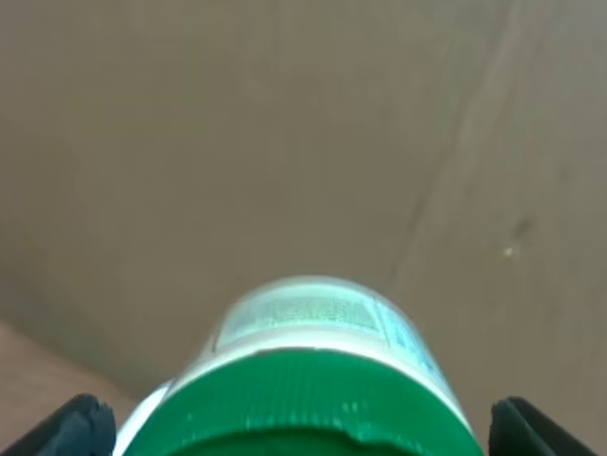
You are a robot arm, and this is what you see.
Q1. How far is the surface at (522, 414) away from the surface at (84, 173) in centimeters? Round it. Answer in a sentence.
A1. In the real scene, the surface at (522, 414) and the surface at (84, 173) are separated by 32 centimeters, point to point.

Q2. How far is the surface at (427, 11) away from the surface at (16, 417) in centimeters? Round it. Answer in a sentence.
A2. In the real scene, the surface at (427, 11) and the surface at (16, 417) are separated by 34 centimeters, point to point.

Q3. How far is the surface at (120, 135) away from the surface at (537, 397) in centimeters? Round it. Answer in a sentence.
A3. In the real scene, the surface at (120, 135) and the surface at (537, 397) are separated by 27 centimeters, point to point.

Q4. What is the depth value of the surface at (227, 38) in centimeters? Round it. Answer in a sentence.
A4. In this image, the depth of the surface at (227, 38) is roughly 26 centimeters.

Q5. what depth is the surface at (120, 135) at
I need it in centimeters. Round it. Answer in a sentence.
A5. The surface at (120, 135) appears at a camera distance of 32 centimeters.

Q6. Under 60 centimeters from the camera, the surface at (537, 397)? True or false?
A6. True

Q7. what is distance of the surface at (427, 11) to the camera
I need it in centimeters. Round it. Answer in a sentence.
A7. Looking through the camera, the surface at (427, 11) is about 22 centimeters away.

Q8. Does the camera see the surface at (16, 417) at a greater distance than the surface at (522, 414)? True or false?
A8. True

